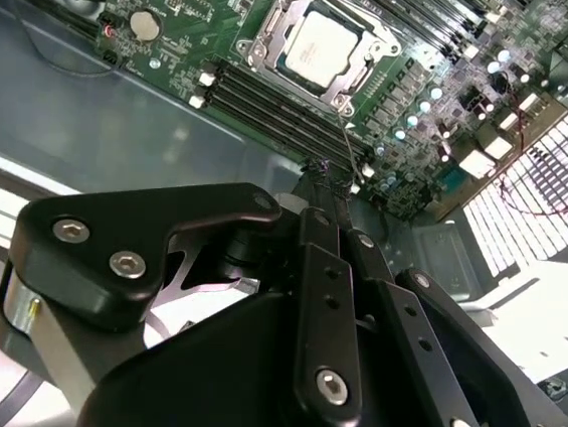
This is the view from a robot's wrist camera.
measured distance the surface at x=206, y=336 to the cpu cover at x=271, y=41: 10.1 inches
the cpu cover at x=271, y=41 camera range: 11.1 inches
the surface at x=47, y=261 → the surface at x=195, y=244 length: 1.3 inches
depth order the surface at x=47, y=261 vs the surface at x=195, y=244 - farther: the surface at x=195, y=244
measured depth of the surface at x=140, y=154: 10.1 inches
